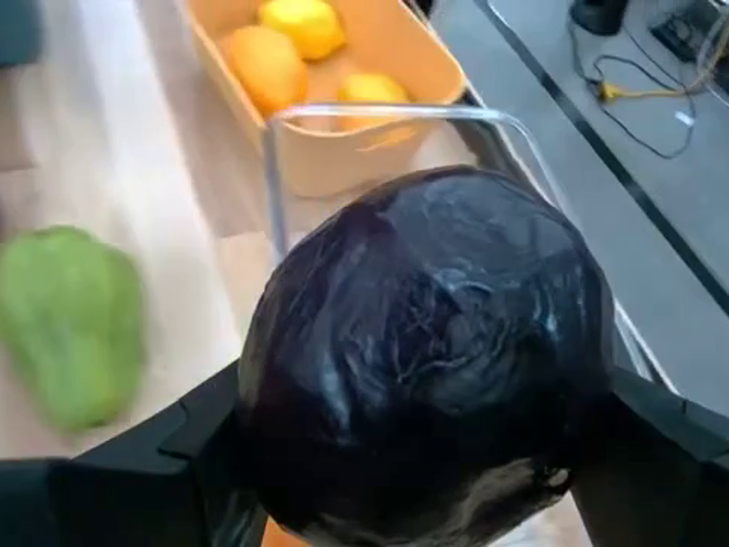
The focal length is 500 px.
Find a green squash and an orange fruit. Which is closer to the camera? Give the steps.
Green squash: pixel (66, 313), depth: about 23.1 cm
Orange fruit: pixel (268, 67), depth: about 34.2 cm
Depths: 23.1 < 34.2
Closer: green squash
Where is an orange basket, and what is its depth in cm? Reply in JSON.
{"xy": [333, 158], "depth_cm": 31.1}
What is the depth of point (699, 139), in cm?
199.7
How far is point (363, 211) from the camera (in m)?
0.07
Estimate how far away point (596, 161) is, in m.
1.79
